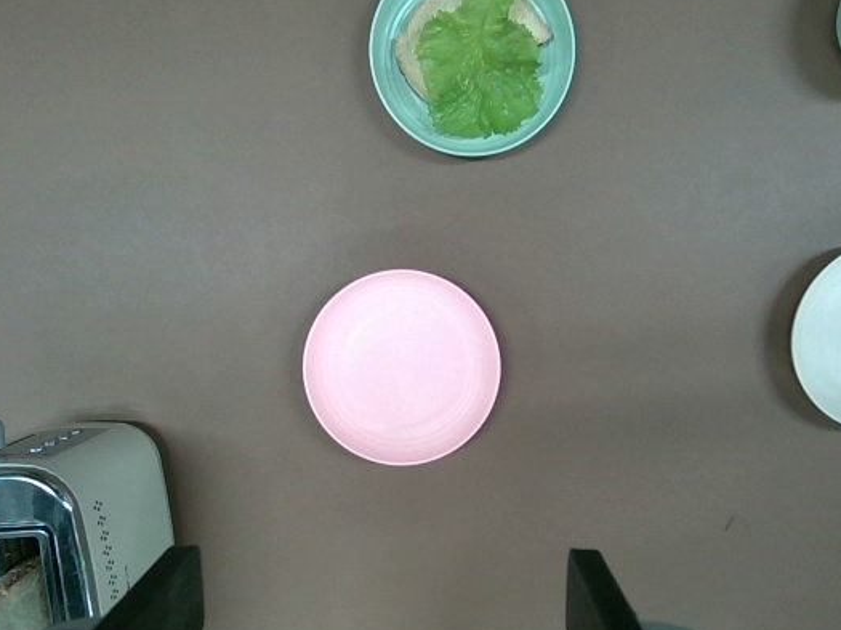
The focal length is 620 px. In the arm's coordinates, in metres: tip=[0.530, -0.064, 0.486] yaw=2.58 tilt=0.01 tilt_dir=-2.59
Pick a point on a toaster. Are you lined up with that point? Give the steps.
Toaster: at (71, 497)
Spot straight below the gripper: (411, 376)
Offset right in the picture: about -0.273 m
Offset up in the picture: about -0.074 m
Picture right, in the arm's axes = (cos(yaw), sin(yaw)) = (cos(2.58), sin(2.58)) = (-0.846, 0.533)
Picture up, in the arm's axes = (-sin(yaw), cos(yaw)) = (-0.533, -0.846)
Move = offset right * picture right + offset up * picture up = -0.273 * (-0.846, 0.533) + (-0.074) * (-0.533, -0.846) = (0.270, -0.083) m
Goal = tip + move = (0.530, -0.064) + (0.270, -0.083) = (0.800, -0.147) m
Length of the move = sqrt(0.270^2 + (-0.083)^2) = 0.282 m
Lined up (within 0.02 m)? 0.282 >= 0.02, so no
